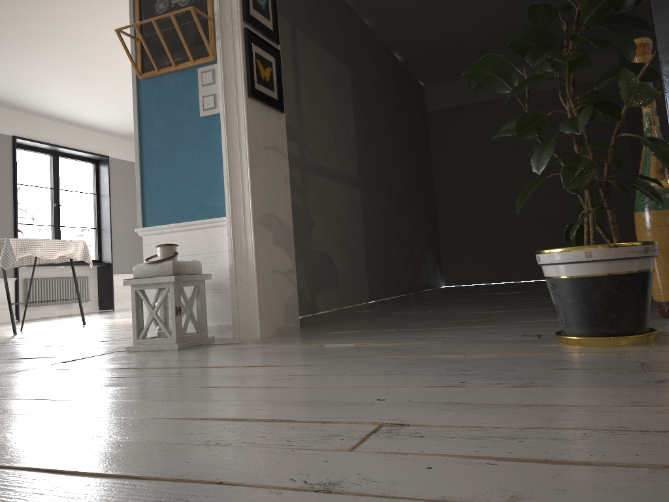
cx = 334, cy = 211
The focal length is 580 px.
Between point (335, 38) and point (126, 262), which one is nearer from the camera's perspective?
point (335, 38)

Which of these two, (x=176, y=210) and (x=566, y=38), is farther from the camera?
(x=176, y=210)

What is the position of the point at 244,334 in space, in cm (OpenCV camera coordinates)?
(-43, 58, 274)

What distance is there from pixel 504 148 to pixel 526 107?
6487mm

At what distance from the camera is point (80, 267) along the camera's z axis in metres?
9.49

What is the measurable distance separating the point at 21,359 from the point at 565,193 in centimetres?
701

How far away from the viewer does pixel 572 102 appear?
5.98 feet

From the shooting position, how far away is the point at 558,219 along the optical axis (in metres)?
7.87

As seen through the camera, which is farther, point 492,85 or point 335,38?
point 335,38

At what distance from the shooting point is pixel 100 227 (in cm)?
985

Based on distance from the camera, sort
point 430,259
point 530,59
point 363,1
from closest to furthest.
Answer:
point 530,59, point 363,1, point 430,259

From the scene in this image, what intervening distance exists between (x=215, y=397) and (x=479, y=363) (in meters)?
0.72

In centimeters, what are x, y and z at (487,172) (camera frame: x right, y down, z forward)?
(219, -55, 830)

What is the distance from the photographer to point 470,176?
839 centimetres

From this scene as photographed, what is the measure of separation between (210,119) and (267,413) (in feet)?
6.74

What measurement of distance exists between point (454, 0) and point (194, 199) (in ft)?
13.7

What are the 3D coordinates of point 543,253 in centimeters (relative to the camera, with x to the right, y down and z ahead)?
(65, 13, 179)

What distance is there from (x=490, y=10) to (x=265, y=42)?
4.03m

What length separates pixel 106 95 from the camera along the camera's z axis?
26.2ft

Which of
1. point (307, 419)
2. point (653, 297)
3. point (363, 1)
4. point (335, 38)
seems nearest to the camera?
point (307, 419)

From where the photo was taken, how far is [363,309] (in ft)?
14.4

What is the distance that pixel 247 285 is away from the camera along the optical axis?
275cm

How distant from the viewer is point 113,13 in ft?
18.6
